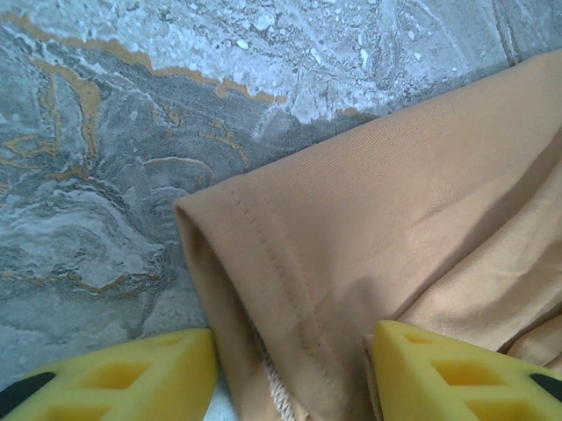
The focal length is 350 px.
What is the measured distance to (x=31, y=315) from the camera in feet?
0.243

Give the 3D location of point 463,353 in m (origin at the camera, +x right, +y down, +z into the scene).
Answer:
(0.037, 0.030, 0.071)

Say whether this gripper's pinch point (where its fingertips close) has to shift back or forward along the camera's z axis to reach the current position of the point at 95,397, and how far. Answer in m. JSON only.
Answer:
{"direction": "back", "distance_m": 0.034}

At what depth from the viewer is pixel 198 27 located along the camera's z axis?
0.084 m

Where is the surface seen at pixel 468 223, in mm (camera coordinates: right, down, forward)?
(66, 4, 123)

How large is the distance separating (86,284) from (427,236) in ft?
0.328

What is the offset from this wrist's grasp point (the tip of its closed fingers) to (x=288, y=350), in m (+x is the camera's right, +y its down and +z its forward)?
(0.000, 0.002, -0.002)

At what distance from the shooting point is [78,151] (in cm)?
7.5

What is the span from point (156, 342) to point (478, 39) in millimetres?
143

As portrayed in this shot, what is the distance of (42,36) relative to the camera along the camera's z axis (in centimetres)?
7.1

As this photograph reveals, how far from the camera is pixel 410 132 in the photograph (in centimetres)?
10.5

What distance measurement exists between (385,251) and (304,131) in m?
0.044

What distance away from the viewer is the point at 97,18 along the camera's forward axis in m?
0.075

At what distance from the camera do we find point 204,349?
87mm

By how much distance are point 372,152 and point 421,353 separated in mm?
55

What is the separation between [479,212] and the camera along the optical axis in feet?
0.409

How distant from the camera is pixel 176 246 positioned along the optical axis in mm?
86

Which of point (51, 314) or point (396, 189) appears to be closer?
point (51, 314)

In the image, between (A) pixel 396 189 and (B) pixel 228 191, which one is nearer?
(B) pixel 228 191

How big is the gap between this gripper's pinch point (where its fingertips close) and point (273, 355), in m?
0.006

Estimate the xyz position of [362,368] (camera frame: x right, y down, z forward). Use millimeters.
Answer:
(23, 48, 105)

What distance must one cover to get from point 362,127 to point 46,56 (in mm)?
79

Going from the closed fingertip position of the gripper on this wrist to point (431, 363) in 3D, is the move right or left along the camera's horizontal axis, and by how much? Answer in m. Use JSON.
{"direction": "right", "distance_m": 0.028}

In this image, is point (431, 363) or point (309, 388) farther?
point (309, 388)

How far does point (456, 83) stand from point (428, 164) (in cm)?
3.5
